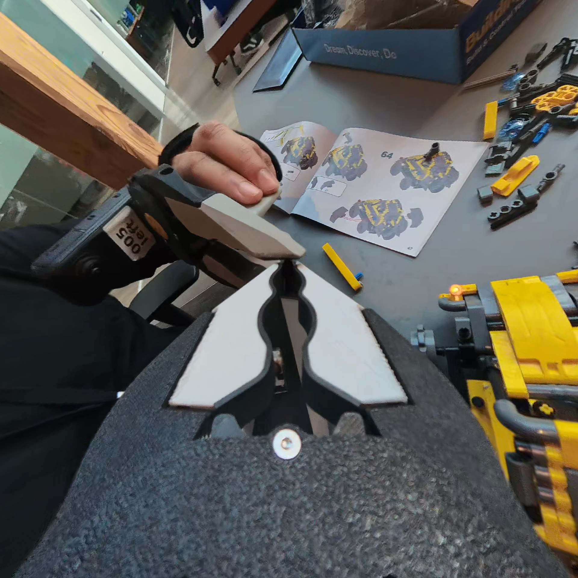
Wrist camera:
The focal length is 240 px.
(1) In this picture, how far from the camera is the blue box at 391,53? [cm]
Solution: 29.4 centimeters
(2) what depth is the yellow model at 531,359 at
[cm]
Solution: 12.6 centimeters
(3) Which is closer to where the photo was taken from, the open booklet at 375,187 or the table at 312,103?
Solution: the open booklet
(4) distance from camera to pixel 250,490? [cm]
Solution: 4.5 centimeters
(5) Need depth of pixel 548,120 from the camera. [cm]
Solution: 20.0 centimeters
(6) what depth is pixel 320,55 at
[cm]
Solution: 40.8 centimeters
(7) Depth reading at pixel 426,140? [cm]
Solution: 26.0 centimeters
